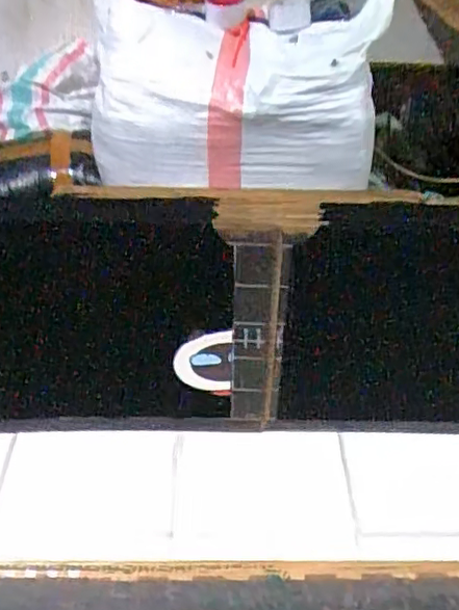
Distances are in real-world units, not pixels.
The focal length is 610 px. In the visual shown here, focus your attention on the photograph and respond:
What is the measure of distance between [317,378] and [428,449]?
363 millimetres

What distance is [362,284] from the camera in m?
1.30

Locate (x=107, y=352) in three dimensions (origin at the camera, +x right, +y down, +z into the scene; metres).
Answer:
(-0.287, 0.112, 1.428)

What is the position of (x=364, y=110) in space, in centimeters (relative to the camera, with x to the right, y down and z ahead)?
(26.5, -38.2, 118.9)

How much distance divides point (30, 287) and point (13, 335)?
12.6 centimetres

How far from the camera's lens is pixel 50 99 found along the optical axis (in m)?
1.58

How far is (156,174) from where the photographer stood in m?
1.30

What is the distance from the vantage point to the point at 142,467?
62.88 inches

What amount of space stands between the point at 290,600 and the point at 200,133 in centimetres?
92.2

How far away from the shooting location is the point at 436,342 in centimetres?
140.5

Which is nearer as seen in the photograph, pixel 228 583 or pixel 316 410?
pixel 228 583

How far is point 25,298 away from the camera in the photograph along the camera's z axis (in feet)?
4.56

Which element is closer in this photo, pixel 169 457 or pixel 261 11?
pixel 261 11

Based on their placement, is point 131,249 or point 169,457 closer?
point 131,249

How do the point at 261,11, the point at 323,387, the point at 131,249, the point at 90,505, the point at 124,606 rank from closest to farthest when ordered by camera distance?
1. the point at 124,606
2. the point at 261,11
3. the point at 131,249
4. the point at 323,387
5. the point at 90,505

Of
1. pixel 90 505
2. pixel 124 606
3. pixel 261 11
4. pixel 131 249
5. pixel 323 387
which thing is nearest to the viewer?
pixel 124 606

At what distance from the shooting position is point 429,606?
48.5 centimetres

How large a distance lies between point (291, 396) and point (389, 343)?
269 millimetres

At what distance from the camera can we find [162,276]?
134.1 cm

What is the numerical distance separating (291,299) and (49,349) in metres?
0.58

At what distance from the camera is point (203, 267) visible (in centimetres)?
130.9

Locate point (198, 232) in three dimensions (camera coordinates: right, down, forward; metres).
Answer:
(-0.065, -0.151, 1.257)

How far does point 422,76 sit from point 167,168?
864 mm
